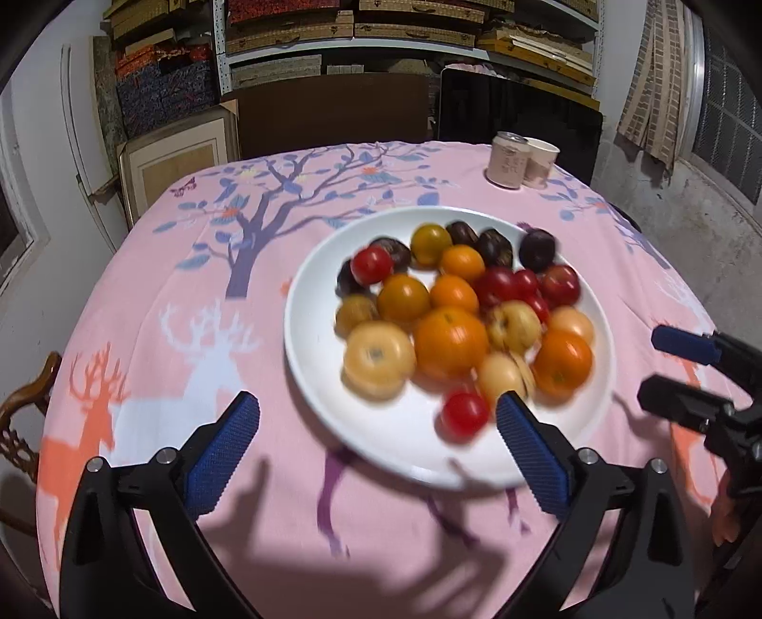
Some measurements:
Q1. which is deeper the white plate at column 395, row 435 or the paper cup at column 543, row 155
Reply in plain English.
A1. Of the white plate at column 395, row 435 and the paper cup at column 543, row 155, the one farther from the camera is the paper cup.

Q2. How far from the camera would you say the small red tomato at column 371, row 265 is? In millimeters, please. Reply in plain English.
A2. The depth of the small red tomato at column 371, row 265 is 208 millimeters.

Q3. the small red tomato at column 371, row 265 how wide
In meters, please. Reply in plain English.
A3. The small red tomato at column 371, row 265 is approximately 0.031 meters in width.

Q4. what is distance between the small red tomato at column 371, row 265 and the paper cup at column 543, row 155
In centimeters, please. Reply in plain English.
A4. The paper cup at column 543, row 155 lies at a distance from the small red tomato at column 371, row 265 of about 41.4 centimeters.

